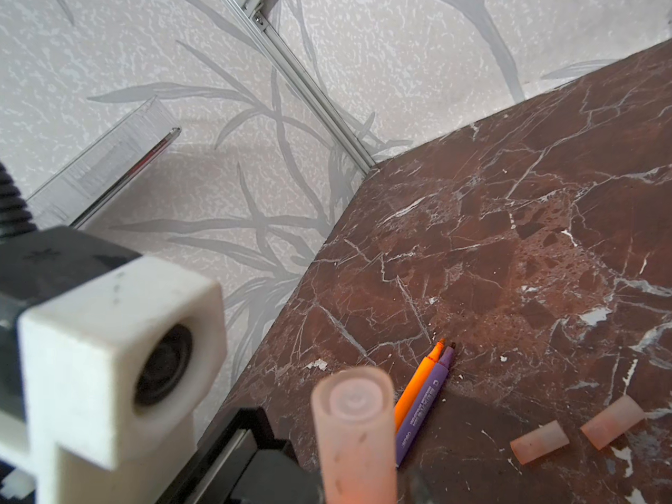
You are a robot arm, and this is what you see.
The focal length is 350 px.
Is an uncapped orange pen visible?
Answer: yes
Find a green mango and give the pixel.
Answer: I can't tell, because I don't see any green mango.
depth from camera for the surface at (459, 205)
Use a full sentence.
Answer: Seen from the camera, the surface at (459, 205) lies at a depth of 19.6 inches.
